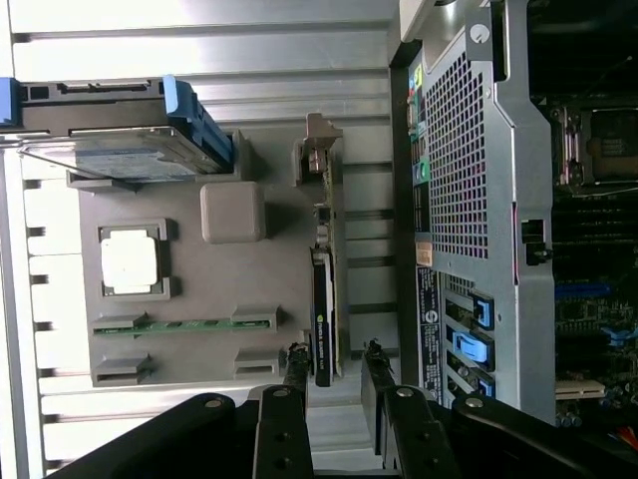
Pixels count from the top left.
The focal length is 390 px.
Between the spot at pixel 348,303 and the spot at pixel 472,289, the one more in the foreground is the spot at pixel 472,289.
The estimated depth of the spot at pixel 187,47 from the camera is thirteen inches.
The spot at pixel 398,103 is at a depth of twelve inches.
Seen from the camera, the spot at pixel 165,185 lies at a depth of thirteen inches.
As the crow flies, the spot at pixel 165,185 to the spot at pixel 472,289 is ten inches.
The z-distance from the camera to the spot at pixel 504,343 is seven inches.
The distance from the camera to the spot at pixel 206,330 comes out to twelve inches.
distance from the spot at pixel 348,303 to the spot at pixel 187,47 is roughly ten inches
